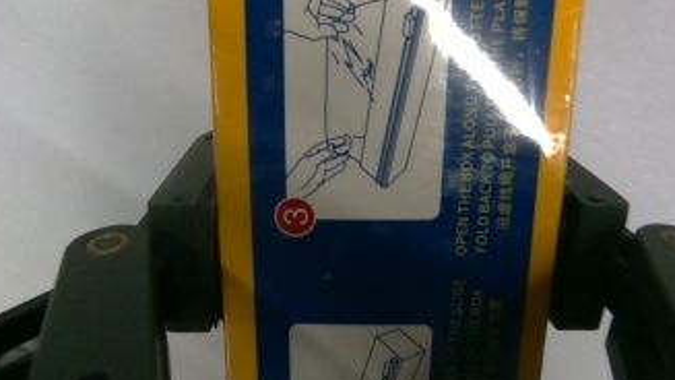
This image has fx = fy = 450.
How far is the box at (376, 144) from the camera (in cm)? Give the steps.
Real size ≈ 4.5 cm
Edges: (217, 144), (566, 144)
Size in the image = 566 − 217 = 349 px
Distance from the camera = focal length × real size / size in the image = 450 × 4.5 / 349 = 5.8 cm
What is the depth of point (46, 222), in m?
0.122
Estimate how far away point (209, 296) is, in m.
0.063
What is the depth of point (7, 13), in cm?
11.1
